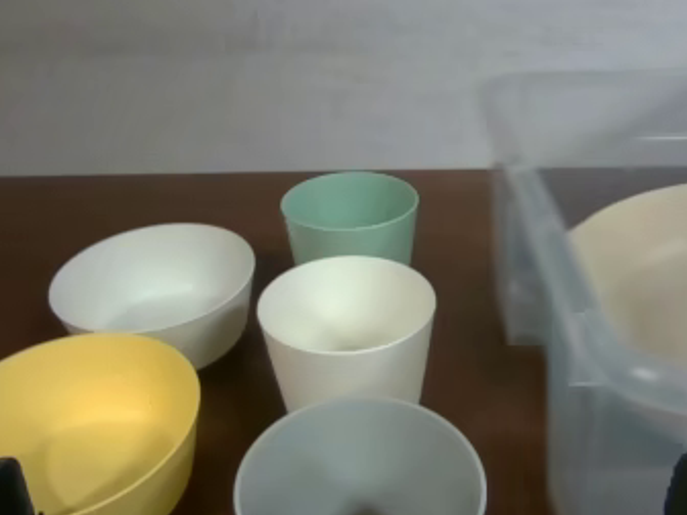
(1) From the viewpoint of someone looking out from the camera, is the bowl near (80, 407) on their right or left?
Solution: left
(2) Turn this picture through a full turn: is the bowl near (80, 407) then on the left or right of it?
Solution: left
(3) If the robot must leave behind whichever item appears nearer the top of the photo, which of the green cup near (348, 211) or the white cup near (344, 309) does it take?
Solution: the white cup
